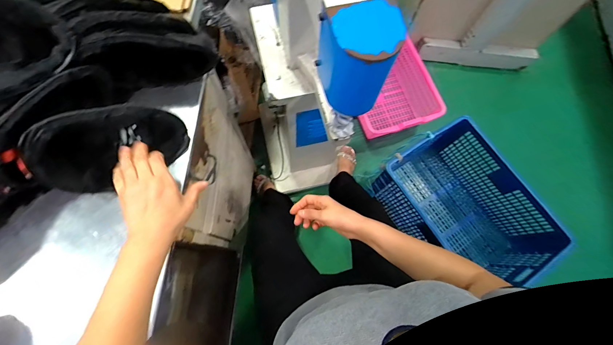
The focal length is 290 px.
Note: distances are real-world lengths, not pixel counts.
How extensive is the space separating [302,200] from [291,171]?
0.717 m

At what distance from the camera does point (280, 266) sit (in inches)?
32.13

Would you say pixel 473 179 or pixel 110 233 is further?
pixel 473 179

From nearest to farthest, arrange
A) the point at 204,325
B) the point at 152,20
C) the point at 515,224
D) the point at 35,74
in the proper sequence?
the point at 35,74, the point at 152,20, the point at 204,325, the point at 515,224

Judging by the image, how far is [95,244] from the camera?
470mm

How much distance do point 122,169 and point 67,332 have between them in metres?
0.276

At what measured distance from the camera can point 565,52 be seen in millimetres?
1159

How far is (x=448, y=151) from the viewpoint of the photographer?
128.4 cm

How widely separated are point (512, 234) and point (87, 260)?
1466mm

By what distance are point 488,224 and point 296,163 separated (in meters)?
0.912

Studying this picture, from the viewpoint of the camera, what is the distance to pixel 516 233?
1.211 meters

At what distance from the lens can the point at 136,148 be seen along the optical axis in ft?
1.376

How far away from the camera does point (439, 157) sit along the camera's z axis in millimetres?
1333

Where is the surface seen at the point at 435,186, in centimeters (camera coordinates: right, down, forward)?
(60.0, 6.5, 132.7)

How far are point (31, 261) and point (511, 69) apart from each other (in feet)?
6.103

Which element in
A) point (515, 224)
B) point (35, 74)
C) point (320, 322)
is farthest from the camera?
point (515, 224)

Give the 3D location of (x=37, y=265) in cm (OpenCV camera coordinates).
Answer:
(-40.7, 14.1, 43.3)

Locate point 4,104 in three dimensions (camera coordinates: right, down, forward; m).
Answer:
(-0.396, -0.089, 0.375)

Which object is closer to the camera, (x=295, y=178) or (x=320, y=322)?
(x=320, y=322)

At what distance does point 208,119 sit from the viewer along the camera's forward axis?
619 mm

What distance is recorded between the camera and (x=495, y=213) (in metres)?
1.255

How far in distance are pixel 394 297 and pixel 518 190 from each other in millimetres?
1042

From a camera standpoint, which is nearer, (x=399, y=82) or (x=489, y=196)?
(x=489, y=196)
